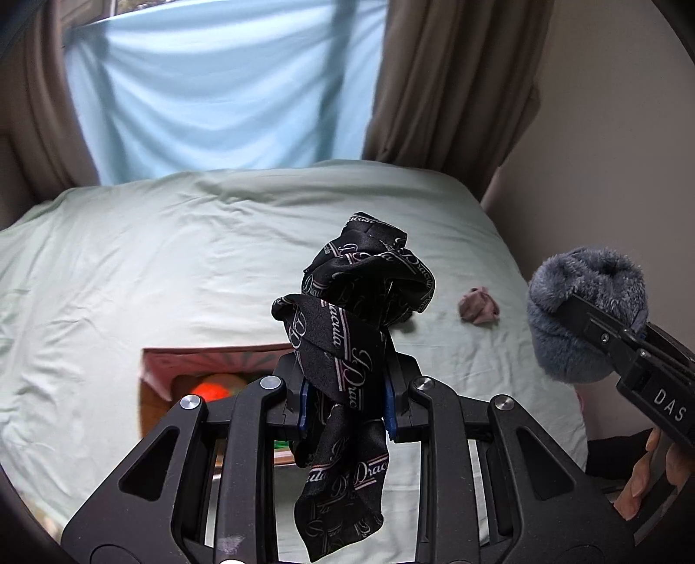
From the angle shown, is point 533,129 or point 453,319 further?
point 533,129

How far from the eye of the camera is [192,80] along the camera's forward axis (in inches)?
23.04

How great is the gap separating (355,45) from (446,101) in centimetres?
35.0

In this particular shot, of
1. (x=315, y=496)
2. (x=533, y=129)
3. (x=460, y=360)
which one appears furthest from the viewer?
(x=533, y=129)

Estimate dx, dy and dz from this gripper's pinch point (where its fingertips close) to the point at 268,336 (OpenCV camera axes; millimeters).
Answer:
(-140, 84, 324)

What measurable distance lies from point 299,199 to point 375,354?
2.097 feet

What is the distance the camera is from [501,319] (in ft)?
1.733

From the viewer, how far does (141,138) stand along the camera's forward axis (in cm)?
65.8

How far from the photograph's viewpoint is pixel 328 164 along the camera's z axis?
0.812 meters

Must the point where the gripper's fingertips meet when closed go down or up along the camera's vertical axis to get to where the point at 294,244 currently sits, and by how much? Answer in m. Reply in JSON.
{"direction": "up", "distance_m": 0.094}

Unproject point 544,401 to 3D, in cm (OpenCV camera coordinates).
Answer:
(40.9, 27.3, 39.4)

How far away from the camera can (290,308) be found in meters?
0.101

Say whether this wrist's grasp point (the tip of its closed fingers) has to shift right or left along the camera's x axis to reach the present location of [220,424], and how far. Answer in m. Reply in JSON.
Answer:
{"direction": "left", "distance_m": 0.038}

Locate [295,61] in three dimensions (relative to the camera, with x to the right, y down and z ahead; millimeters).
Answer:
(-162, -655, 644)

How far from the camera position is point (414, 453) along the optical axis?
0.346 meters

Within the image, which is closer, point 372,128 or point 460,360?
point 460,360

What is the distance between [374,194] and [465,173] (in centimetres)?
46.2

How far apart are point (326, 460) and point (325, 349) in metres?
0.037

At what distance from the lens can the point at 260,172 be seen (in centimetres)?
71.9

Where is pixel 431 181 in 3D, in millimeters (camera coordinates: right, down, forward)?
(269, -281, 795)

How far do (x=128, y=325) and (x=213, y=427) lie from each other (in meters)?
0.537

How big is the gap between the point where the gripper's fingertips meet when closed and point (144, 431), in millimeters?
360

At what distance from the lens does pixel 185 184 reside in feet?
2.278

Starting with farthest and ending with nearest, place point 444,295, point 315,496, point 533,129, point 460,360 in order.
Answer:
point 533,129, point 444,295, point 460,360, point 315,496

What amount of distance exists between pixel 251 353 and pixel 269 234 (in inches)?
12.93

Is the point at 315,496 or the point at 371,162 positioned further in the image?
the point at 371,162

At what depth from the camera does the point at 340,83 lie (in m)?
0.736
